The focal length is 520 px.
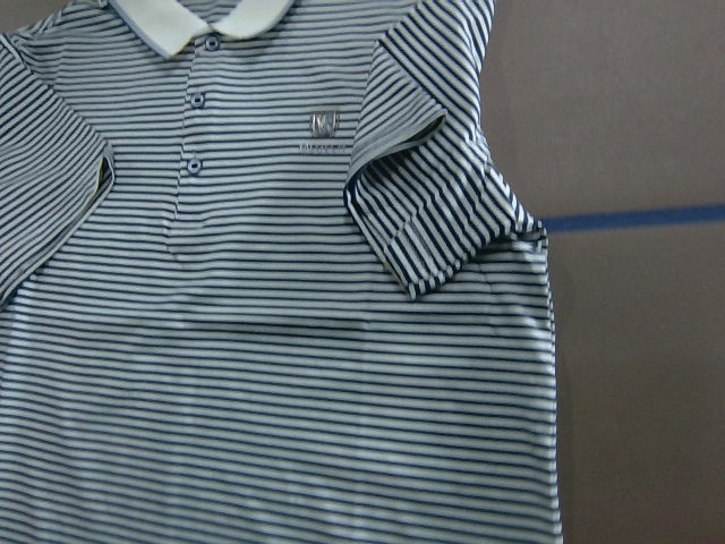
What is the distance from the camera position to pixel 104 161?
0.402 metres

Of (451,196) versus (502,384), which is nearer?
(502,384)

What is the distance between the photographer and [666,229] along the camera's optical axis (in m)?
0.289

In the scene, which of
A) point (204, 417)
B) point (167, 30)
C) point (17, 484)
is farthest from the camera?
point (167, 30)

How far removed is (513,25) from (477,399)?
0.786 ft

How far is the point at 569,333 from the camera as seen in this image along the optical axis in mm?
292

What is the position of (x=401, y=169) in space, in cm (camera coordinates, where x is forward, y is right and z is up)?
(33.0, 2.4, 6.4)

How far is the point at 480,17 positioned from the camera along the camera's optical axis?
0.339 metres

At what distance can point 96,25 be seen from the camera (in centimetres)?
43.3

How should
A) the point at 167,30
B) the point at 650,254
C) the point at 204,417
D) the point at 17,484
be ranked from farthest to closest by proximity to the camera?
the point at 167,30 > the point at 17,484 > the point at 204,417 > the point at 650,254

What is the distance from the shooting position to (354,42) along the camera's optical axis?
37.0 centimetres

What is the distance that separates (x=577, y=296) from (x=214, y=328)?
22.5cm

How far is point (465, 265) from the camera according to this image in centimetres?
31.1

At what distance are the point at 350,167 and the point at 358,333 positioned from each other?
10.9cm

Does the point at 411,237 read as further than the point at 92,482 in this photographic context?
No

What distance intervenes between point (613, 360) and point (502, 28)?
22.1cm

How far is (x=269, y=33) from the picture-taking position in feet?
1.280

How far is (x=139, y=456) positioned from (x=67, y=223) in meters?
0.185

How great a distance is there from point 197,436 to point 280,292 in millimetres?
105

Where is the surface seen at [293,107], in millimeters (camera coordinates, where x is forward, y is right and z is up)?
(371, -50, 116)

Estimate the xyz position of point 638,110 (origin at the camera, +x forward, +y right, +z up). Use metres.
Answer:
(0.307, 0.161, 0.094)

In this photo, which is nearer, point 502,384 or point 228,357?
point 502,384

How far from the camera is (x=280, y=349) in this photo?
1.081 feet
